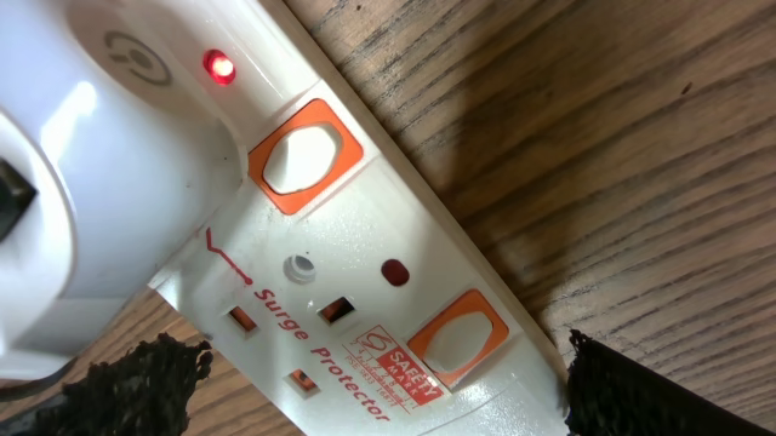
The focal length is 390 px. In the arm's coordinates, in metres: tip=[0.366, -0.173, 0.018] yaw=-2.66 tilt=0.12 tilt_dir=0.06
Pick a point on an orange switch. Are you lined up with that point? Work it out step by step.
Orange switch: at (467, 331)
Going straight down, the gripper lands at: (383, 360)
Gap right in the image ≈ 0.019 m
Gap up in the image ≈ 0.009 m
Image right, in the arm's axes = (cos(yaw), sin(yaw)) = (cos(-2.66), sin(-2.66)) = (-0.886, -0.463)
Image up, in the arm's axes = (-sin(yaw), cos(yaw)) = (0.463, -0.886)
Move = gap right × image right + gap up × image up = 0.019 × (-0.886, -0.463) + 0.009 × (0.463, -0.886) = (-0.013, -0.017) m
Target = tip + move = (0.366, -0.173) + (-0.013, -0.017) = (0.353, -0.190) m
Distance to move = √((-0.013)² + (-0.017)²) = 0.021 m
Lined up (within 0.02 m)? 0.021 ≥ 0.02, so no
